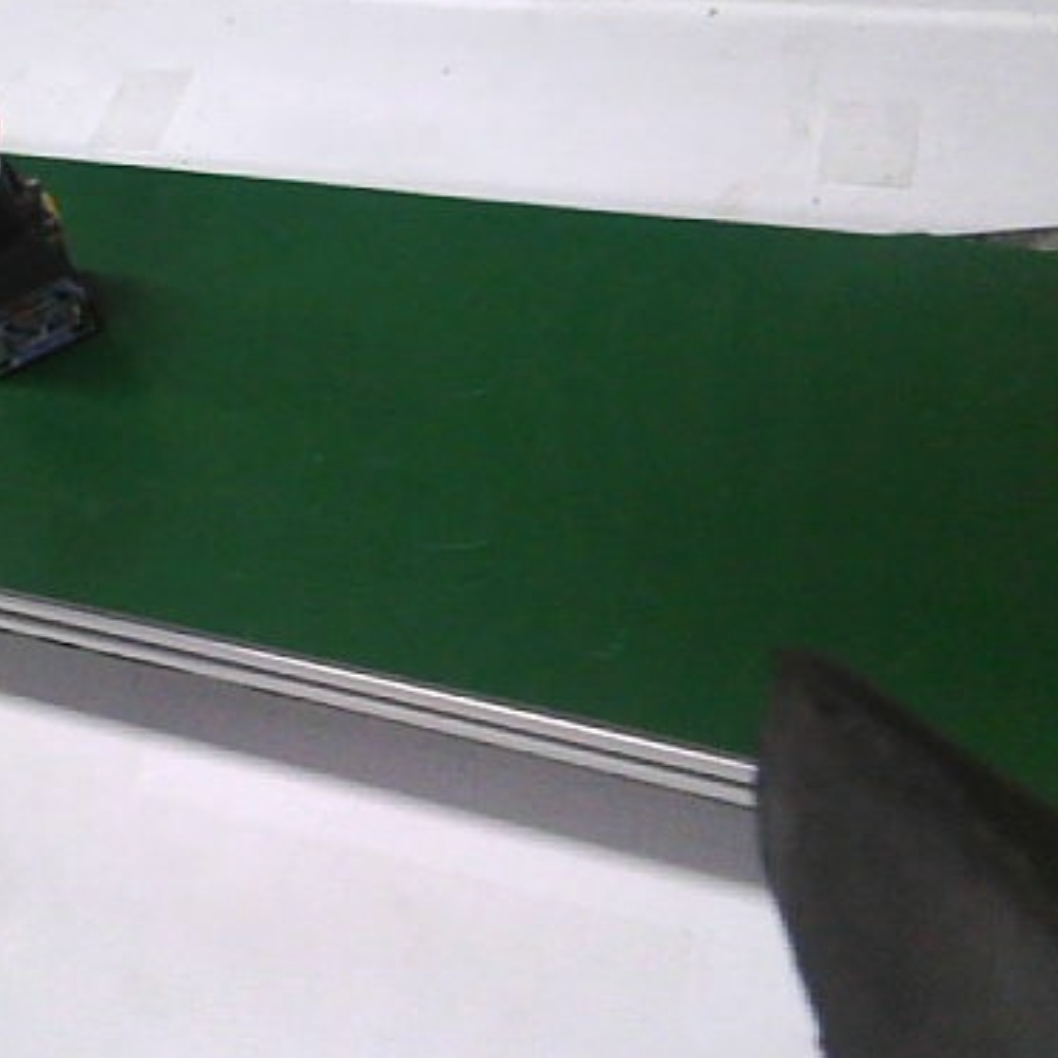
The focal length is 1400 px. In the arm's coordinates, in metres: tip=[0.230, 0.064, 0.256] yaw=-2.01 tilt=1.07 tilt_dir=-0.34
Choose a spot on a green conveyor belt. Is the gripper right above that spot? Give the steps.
Green conveyor belt: pixel (524, 453)
Going straight down, the gripper lands: below the image
Error right in the image ≈ 0.008 m
Error up in the image ≈ 0.156 m
Image right, in the arm's axes = (cos(yaw), sin(yaw)) = (cos(-2.01), sin(-2.01)) = (-0.425, -0.905)
Image up, in the arm's axes = (-sin(yaw), cos(yaw)) = (0.905, -0.425)
Move = error right × image right + error up × image up = 0.008 × (-0.425, -0.905) + 0.156 × (0.905, -0.425) = (0.138, -0.074) m
New position = tip + move = (0.230, 0.064) + (0.138, -0.074) = (0.368, -0.010) m
Distance to move = √(0.138² + (-0.074)²) = 0.157 m
Lined up (within 0.02 m)? 0.157 ≥ 0.02, so no
